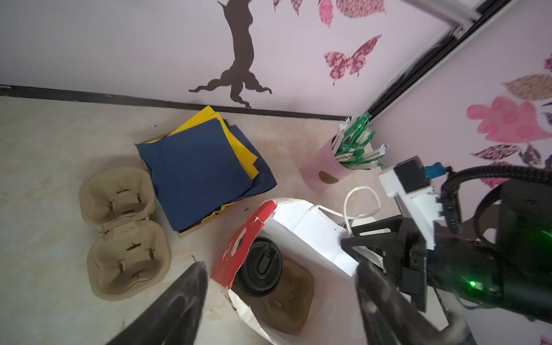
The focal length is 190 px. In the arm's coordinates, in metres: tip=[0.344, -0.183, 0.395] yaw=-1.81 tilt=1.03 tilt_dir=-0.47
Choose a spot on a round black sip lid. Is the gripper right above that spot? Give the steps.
Round black sip lid: at (259, 272)
Where the gripper would land: (231, 279)
Offset right in the image ≈ 0.062 m
Offset up in the image ≈ 0.011 m
Image right, in the arm's axes = (cos(yaw), sin(yaw)) = (cos(-1.81), sin(-1.81)) = (-0.237, -0.972)
Image up, in the arm's axes = (-sin(yaw), cos(yaw)) = (0.972, -0.237)
Move = offset right * image right + offset up * image up = 0.062 * (-0.237, -0.972) + 0.011 * (0.972, -0.237) = (-0.004, -0.063) m
Goal = tip + move = (0.344, -0.183) + (-0.004, -0.063) = (0.340, -0.246) m
Length of the move = sqrt((-0.004)^2 + (-0.063)^2) = 0.063 m
Lined up (within 0.02 m)? 0.063 >= 0.02, so no
